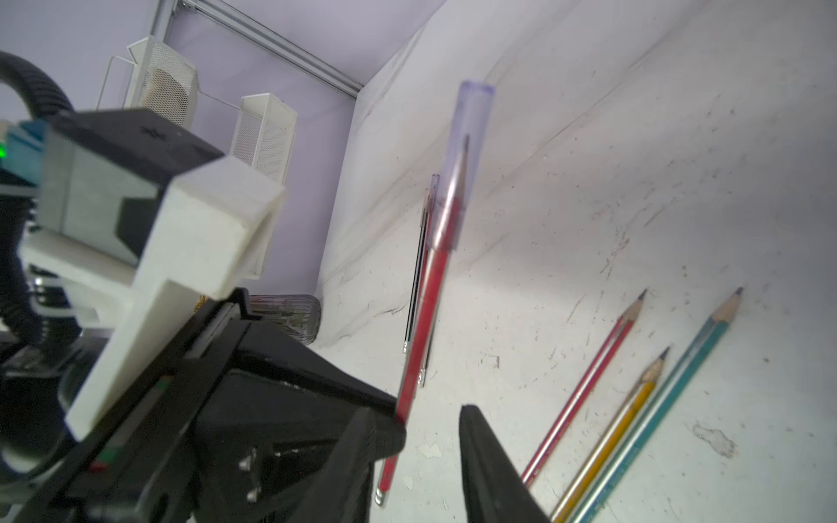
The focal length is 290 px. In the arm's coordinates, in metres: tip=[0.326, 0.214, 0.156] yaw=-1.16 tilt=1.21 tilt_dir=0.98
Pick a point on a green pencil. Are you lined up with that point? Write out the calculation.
Green pencil: at (716, 325)
Where the gripper would land if it went straight down: (612, 416)
Gap right in the image ≈ 0.057 m
Gap up in the image ≈ 0.037 m
Image right, in the arm's axes = (cos(yaw), sin(yaw)) = (cos(-1.16), sin(-1.16)) = (0.399, -0.917)
Image up, in the arm's axes = (-sin(yaw), cos(yaw)) = (0.917, 0.399)
Move = gap right × image right + gap up × image up = 0.057 × (0.399, -0.917) + 0.037 × (0.917, 0.399) = (0.057, -0.038) m
New position = tip + move = (0.326, 0.214) + (0.057, -0.038) = (0.383, 0.176) m
Distance to move = √(0.057² + (-0.038)²) = 0.069 m
Lined up (within 0.02 m)? 0.069 ≥ 0.02, so no
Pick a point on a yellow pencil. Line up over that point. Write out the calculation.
Yellow pencil: at (641, 391)
Where the gripper would land if it went straight down: (612, 416)
Gap right in the image ≈ 0.018 m
Gap up in the image ≈ 0.012 m
Image right, in the arm's axes = (cos(yaw), sin(yaw)) = (cos(-1.16), sin(-1.16)) = (0.399, -0.917)
Image up, in the arm's axes = (-sin(yaw), cos(yaw)) = (0.917, 0.399)
Move = gap right × image right + gap up × image up = 0.018 × (0.399, -0.917) + 0.012 × (0.917, 0.399) = (0.018, -0.012) m
New position = tip + move = (0.326, 0.214) + (0.018, -0.012) = (0.344, 0.202) m
Distance to move = √(0.018² + (-0.012)²) = 0.022 m
Lined up before moving (within 0.02 m)? 0.022 ≥ 0.02, so no
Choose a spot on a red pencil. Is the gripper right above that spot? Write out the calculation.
Red pencil: at (626, 320)
Where the gripper would land if it went straight down: (612, 416)
Gap right in the image ≈ 0.022 m
Gap up in the image ≈ 0.047 m
Image right, in the arm's axes = (cos(yaw), sin(yaw)) = (cos(-1.16), sin(-1.16)) = (0.399, -0.917)
Image up, in the arm's axes = (-sin(yaw), cos(yaw)) = (0.917, 0.399)
Move = gap right × image right + gap up × image up = 0.022 × (0.399, -0.917) + 0.047 × (0.917, 0.399) = (0.052, -0.001) m
New position = tip + move = (0.326, 0.214) + (0.052, -0.001) = (0.378, 0.213) m
Distance to move = √(0.052² + (-0.001)²) = 0.052 m
Lined up (within 0.02 m)? 0.052 ≥ 0.02, so no
